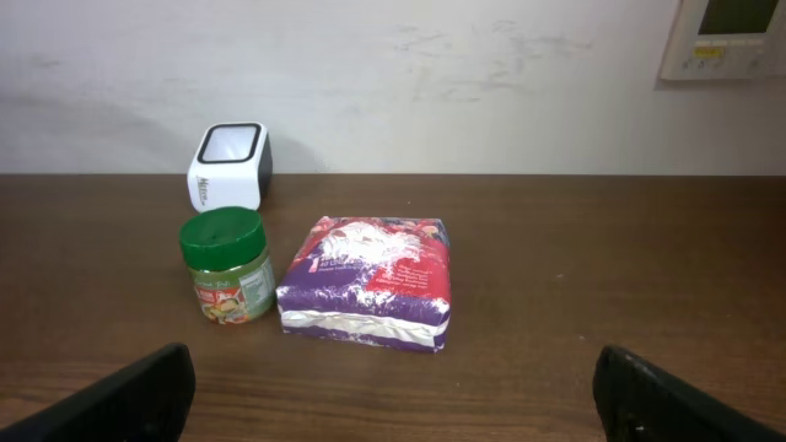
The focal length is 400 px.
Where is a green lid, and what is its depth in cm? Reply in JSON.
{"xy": [222, 235], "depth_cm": 31.1}
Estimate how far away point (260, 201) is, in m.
0.523
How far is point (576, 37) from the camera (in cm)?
52.1
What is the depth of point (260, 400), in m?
0.279
